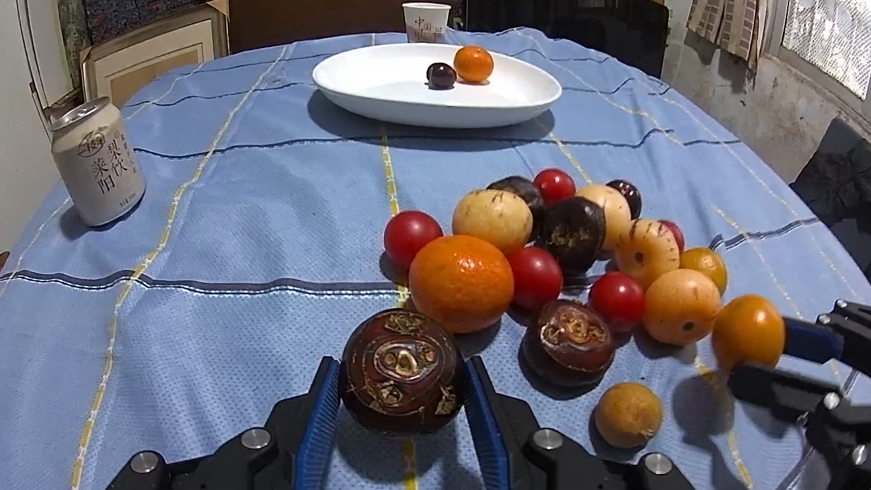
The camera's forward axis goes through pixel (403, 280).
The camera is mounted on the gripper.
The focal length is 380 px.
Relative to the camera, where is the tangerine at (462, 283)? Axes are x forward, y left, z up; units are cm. (14.8, -2.4, -0.3)
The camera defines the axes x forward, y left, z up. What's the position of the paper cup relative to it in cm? (45.5, -3.5, 37.2)
